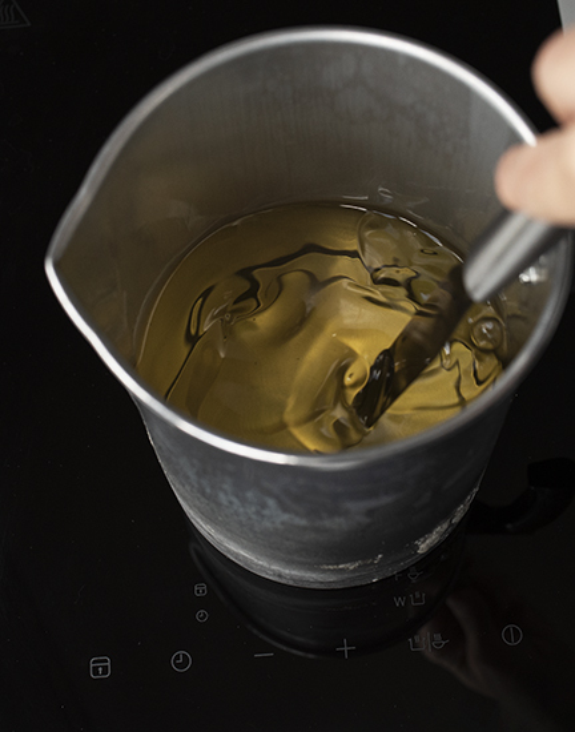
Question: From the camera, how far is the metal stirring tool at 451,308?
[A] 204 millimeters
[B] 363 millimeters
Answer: [B] 363 millimeters

